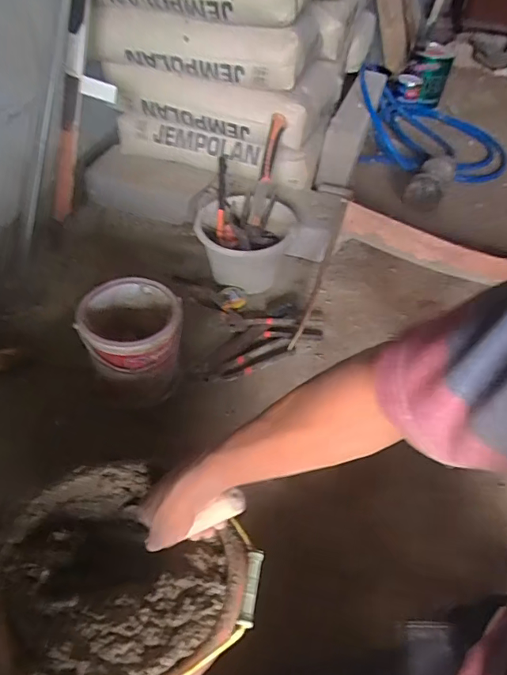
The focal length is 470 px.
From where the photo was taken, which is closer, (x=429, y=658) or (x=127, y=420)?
(x=429, y=658)

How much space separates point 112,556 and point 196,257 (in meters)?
0.785

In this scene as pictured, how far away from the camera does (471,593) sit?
698 millimetres

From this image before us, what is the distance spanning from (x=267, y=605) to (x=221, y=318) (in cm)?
59.1

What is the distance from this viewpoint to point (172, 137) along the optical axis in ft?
4.157

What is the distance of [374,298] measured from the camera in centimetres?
116.3

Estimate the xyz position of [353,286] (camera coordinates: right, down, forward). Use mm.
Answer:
(251, -125, 1180)

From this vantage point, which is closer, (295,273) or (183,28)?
(183,28)

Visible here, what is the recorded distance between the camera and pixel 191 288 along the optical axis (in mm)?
1106

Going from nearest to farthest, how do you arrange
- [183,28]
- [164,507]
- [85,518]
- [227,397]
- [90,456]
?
[164,507], [85,518], [90,456], [227,397], [183,28]

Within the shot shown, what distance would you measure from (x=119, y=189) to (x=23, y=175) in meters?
0.297

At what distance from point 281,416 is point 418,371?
147 mm

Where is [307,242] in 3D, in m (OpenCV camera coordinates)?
(0.131, -0.230, 1.160)

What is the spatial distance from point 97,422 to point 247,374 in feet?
1.022

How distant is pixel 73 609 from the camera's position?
1.611 feet

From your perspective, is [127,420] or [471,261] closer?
[127,420]

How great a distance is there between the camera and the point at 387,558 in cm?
74.4

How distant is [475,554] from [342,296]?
24.59 inches

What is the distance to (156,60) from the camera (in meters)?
1.122

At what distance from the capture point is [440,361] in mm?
294

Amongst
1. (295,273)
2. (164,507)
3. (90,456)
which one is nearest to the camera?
(164,507)

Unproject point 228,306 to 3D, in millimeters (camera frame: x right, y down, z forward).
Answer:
(-55, -68, 1061)

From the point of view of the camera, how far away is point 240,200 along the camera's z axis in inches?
46.08
